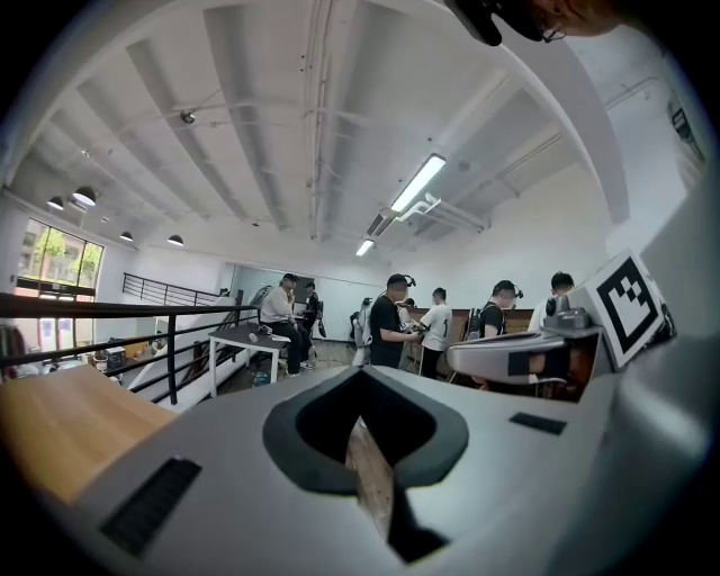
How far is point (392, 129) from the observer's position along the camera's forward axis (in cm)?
166.9

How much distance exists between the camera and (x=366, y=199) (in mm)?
3257

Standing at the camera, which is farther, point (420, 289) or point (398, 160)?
point (420, 289)

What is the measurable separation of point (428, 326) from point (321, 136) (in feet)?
10.056

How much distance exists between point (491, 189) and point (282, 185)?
3.885 m

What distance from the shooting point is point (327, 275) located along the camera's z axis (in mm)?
5536

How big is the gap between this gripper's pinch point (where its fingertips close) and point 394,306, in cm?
145.8

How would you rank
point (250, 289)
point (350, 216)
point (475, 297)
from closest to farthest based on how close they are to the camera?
point (475, 297), point (350, 216), point (250, 289)

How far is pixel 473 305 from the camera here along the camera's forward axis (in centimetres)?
251.6

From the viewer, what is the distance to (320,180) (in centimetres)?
281.3

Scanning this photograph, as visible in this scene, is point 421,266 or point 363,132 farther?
point 421,266

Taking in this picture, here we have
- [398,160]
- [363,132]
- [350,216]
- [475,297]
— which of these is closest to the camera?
[363,132]

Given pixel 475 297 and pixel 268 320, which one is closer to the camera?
pixel 268 320

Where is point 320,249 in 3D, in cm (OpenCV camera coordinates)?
(-132.4, -118.3, 556.9)

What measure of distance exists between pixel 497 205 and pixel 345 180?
8.780 ft

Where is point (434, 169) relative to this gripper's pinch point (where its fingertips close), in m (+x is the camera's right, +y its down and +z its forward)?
(0.857, -1.372, 1.519)

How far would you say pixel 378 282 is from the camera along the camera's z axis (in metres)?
5.921

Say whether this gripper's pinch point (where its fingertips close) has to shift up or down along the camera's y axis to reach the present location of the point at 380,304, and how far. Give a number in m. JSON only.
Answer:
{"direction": "down", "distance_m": 0.130}

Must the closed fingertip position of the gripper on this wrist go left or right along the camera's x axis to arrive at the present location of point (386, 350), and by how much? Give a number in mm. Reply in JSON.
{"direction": "right", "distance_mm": 239}

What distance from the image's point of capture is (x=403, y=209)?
261.0 cm

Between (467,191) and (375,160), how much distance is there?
1.503 metres

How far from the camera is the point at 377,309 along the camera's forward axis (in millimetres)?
1511

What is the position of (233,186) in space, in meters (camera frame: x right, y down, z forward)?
(-3.007, -2.347, 3.164)

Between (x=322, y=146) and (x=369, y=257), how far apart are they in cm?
412.3

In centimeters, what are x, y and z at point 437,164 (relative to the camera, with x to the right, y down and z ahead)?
(86.5, -133.0, 155.8)

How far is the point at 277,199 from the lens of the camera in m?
3.753

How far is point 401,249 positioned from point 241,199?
4.850 m
